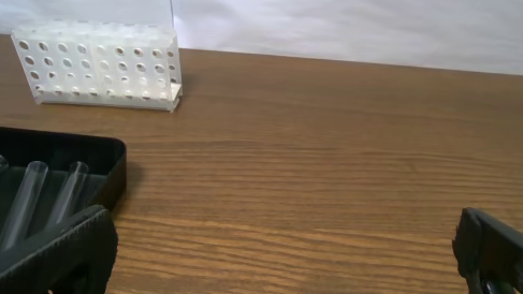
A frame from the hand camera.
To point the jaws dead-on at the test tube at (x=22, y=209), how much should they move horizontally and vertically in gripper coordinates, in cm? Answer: The sideways and vertical offset from the gripper's axis to the test tube at (x=22, y=209) is 23.0 centimeters left and 13.6 centimeters down.
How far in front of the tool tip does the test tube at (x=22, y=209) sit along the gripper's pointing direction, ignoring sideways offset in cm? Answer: 15.2 centimeters forward.
